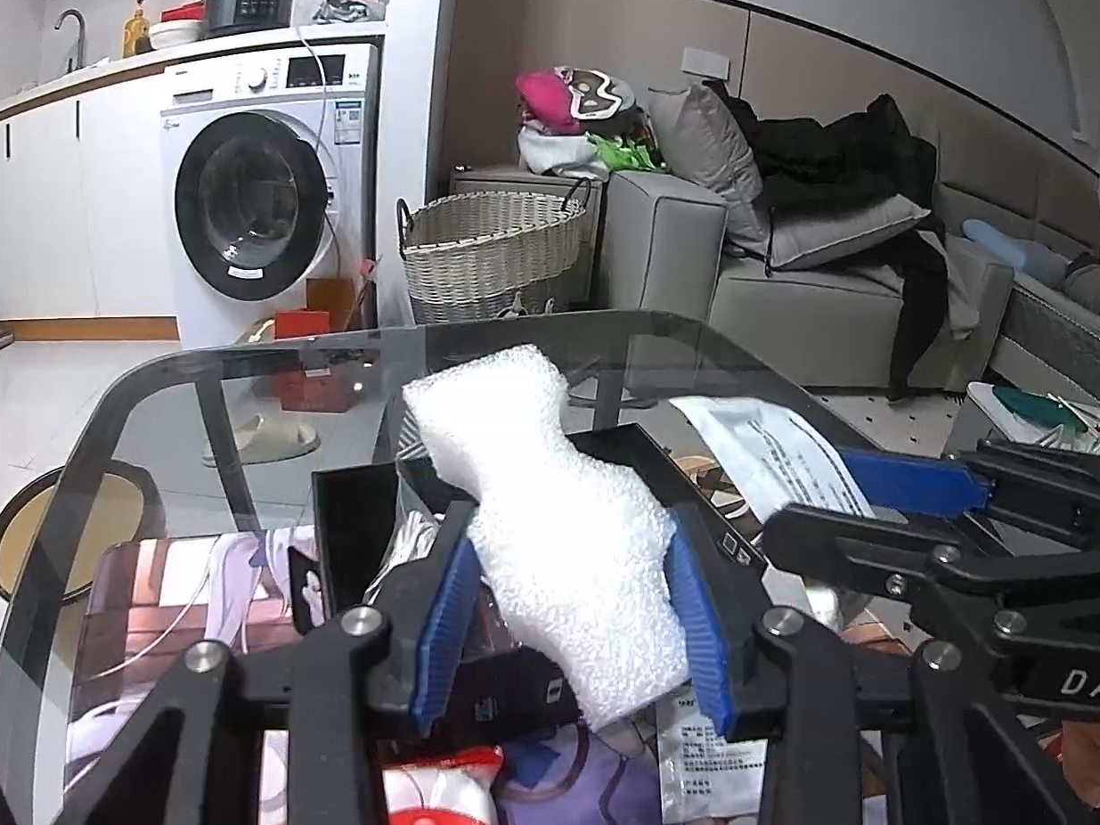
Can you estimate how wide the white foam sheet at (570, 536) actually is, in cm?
3.9
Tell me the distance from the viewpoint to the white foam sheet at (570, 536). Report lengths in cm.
10.9
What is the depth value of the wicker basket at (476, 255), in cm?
110.8
